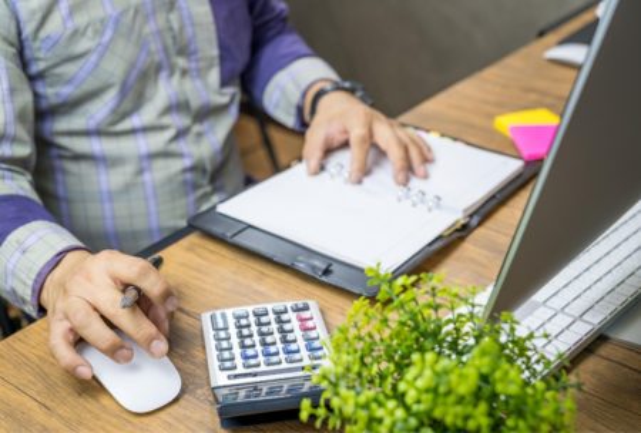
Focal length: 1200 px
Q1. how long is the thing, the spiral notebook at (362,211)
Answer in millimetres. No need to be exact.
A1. 331 mm

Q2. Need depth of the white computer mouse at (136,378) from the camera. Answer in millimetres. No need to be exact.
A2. 960 mm

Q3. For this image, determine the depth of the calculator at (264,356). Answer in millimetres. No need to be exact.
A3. 963 mm

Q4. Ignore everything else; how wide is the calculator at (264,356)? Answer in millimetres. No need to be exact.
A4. 103 mm

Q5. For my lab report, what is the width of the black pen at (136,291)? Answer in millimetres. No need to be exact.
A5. 12 mm

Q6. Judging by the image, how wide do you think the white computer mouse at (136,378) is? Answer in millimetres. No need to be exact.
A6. 47 mm

